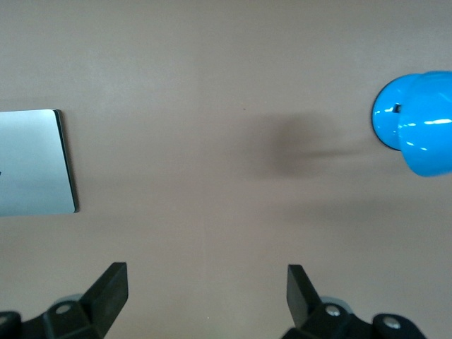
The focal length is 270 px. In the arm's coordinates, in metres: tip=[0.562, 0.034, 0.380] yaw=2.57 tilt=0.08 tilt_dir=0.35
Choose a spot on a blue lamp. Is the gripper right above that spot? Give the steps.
Blue lamp: pixel (412, 112)
Where the gripper would land: (229, 166)
Error right in the picture ≈ 0.204 m
Error up in the picture ≈ 0.095 m
Picture right, in the arm's axes = (cos(yaw), sin(yaw)) = (cos(2.57), sin(2.57)) = (-0.841, 0.541)
Picture up, in the arm's axes = (-sin(yaw), cos(yaw)) = (-0.541, -0.841)
Move = error right · picture right + error up · picture up = 0.204 · (-0.841, 0.541) + 0.095 · (-0.541, -0.841) = (-0.223, 0.030) m
Target = tip + move = (0.562, 0.034) + (-0.223, 0.030) = (0.339, 0.064) m
Distance to move = √((-0.223)² + 0.030²) = 0.225 m
Lined up (within 0.02 m)? 0.225 ≥ 0.02, so no
